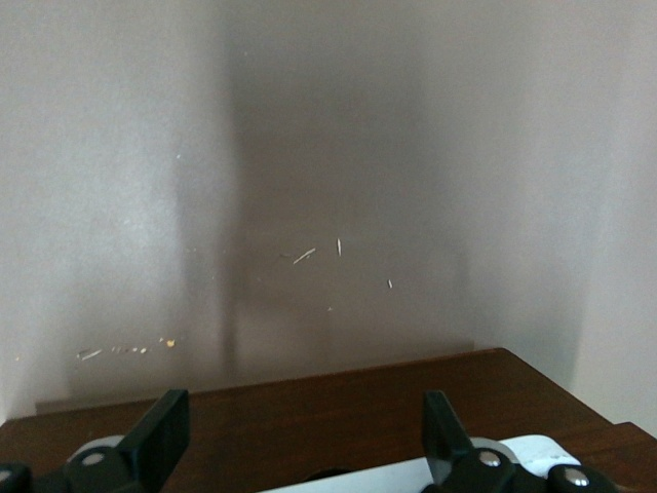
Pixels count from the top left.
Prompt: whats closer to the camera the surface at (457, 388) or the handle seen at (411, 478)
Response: The handle seen at (411, 478).

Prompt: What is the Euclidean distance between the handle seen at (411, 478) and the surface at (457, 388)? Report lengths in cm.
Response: Approx. 11.1 centimetres.

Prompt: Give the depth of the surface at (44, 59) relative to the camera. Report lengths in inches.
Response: Approx. 7.9 inches.

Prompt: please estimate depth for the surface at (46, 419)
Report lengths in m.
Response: Approx. 0.232 metres.

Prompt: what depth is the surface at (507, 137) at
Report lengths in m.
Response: Approx. 0.278 metres.

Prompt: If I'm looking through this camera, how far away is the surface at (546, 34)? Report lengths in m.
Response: Approx. 0.267 metres.

